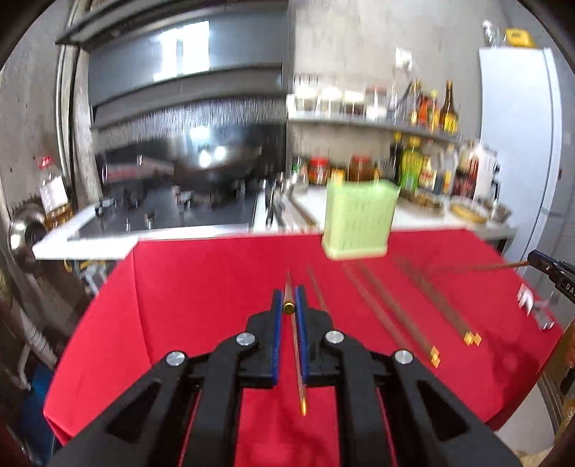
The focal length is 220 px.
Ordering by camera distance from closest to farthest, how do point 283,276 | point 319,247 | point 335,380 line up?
1. point 335,380
2. point 283,276
3. point 319,247

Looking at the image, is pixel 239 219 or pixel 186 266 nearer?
pixel 186 266

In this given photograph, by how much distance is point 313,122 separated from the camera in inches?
32.18

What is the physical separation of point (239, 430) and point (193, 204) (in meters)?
0.654

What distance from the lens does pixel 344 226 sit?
1.375 ft

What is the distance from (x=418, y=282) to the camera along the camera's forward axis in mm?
366

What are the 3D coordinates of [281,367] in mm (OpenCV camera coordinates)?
(-7, 164, 238)

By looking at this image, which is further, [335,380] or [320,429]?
[320,429]

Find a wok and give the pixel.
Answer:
(200,168)

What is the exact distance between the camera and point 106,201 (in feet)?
2.252

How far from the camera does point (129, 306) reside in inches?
11.99

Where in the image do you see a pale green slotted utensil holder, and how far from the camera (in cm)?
[360, 218], 41.3 cm

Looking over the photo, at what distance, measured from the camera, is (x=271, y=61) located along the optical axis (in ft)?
2.097

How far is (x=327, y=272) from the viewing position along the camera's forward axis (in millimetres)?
407

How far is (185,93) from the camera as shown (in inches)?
26.64

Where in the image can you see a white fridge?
(522, 142)

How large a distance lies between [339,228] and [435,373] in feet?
1.009

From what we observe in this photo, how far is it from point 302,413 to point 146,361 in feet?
0.701

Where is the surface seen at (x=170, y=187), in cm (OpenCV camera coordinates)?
(-52.7, -21.0, 89.3)

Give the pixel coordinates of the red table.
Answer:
(200,280)

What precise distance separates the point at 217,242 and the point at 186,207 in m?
0.264
